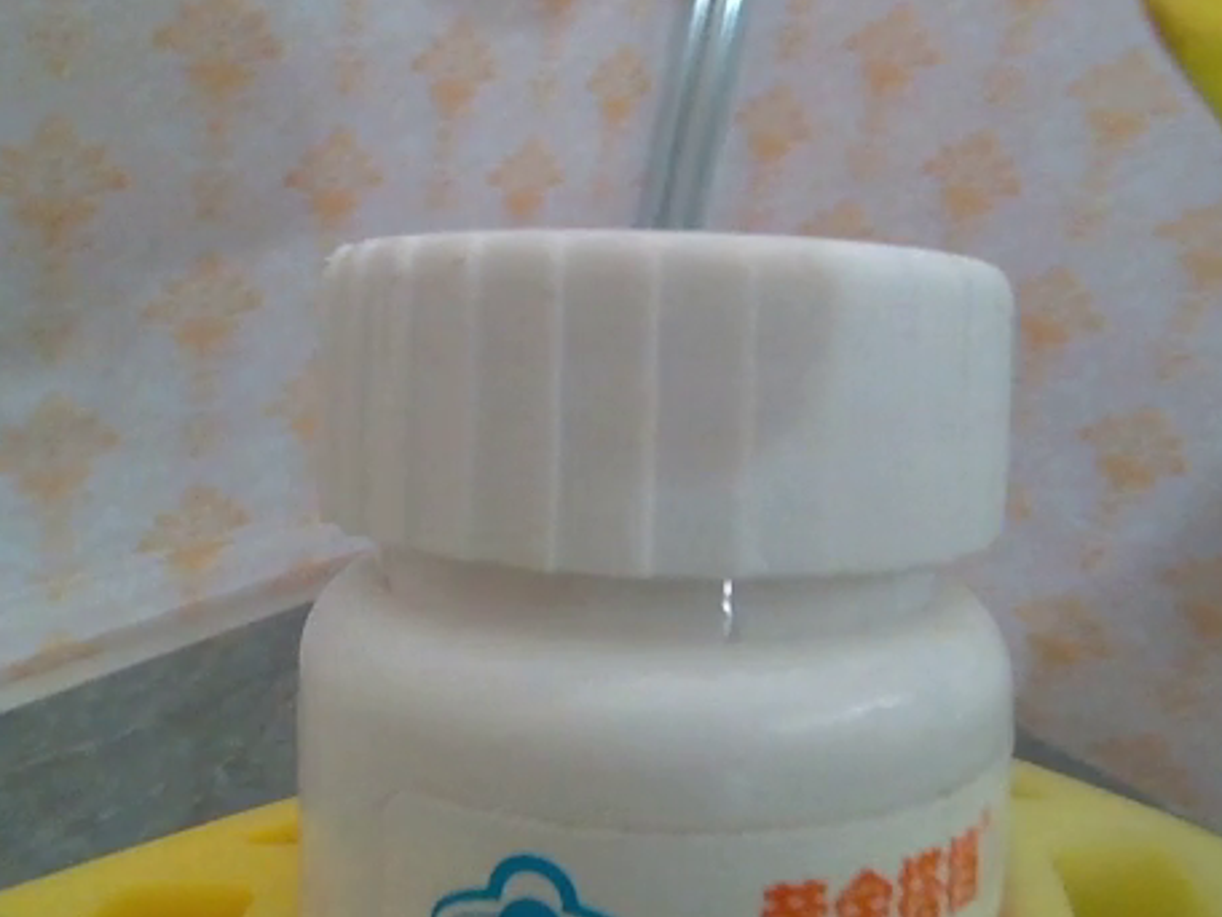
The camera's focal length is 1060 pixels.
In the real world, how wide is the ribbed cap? about 1.7 cm
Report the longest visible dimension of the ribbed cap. about 4.0 cm
